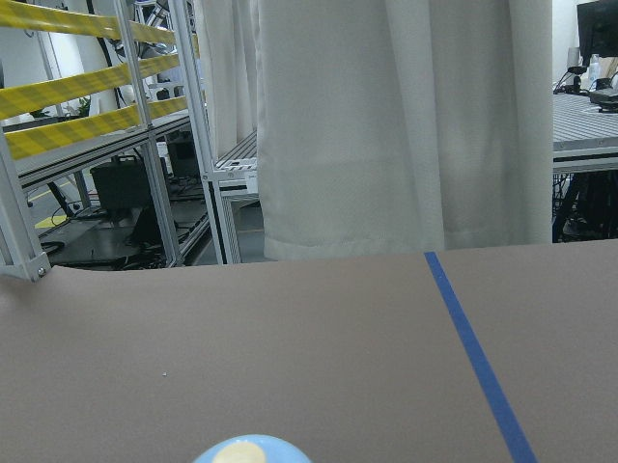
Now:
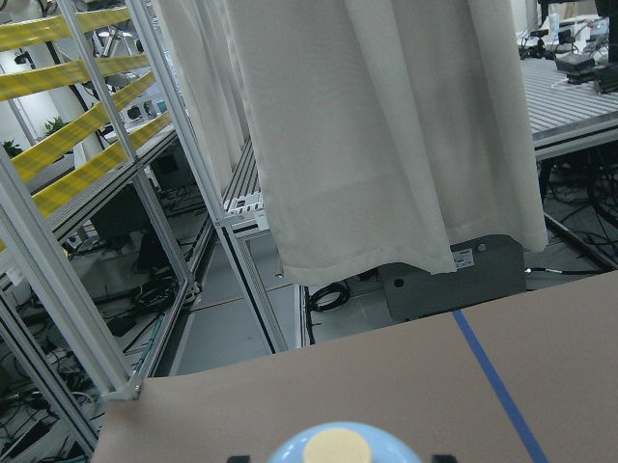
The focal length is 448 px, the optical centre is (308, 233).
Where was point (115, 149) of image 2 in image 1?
[130, 111]
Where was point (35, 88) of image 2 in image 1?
[60, 28]
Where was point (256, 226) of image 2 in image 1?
[244, 187]
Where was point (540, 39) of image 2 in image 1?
[577, 76]
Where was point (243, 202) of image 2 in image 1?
[238, 163]
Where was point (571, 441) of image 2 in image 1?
[540, 380]
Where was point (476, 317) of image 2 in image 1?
[451, 259]
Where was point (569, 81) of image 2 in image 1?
[600, 109]
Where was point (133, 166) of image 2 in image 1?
[145, 133]
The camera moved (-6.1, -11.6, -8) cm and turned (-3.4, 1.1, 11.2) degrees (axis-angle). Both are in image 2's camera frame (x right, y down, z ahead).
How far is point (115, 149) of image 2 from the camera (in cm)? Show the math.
Same point in image 1: (130, 111)
Lens distortion: small
Without the rotation = (130, 111) rotated by (3.4, -1.1, -11.2) degrees = (94, 120)
Parallax in y = 120 - 149 = -29 px
Pixels from centre = 120 - 233 = -113 px
Depth = (focal length * move down - pixels from centre * move ahead) / parallax = (448 * (-11.6) - (-113) * (-8)) / (-29) = (-5196.8 - 904) / (-29) = -6100.8 / (-29) = 210.4 cm
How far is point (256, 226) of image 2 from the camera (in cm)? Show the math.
Same point in image 1: (244, 187)
Lens distortion: small
Without the rotation = (244, 187) rotated by (3.4, -1.1, -11.2) degrees = (224, 174)
Parallax in y = 174 - 226 = -52 px
Pixels from centre = 174 - 233 = -59 px
Depth = (focal length * move down - pixels from centre * move ahead) / parallax = (448 * (-11.6) - (-59) * (-8)) / (-52) = (-5196.8 - 472) / (-52) = -5668.8 / (-52) = 109.0 cm
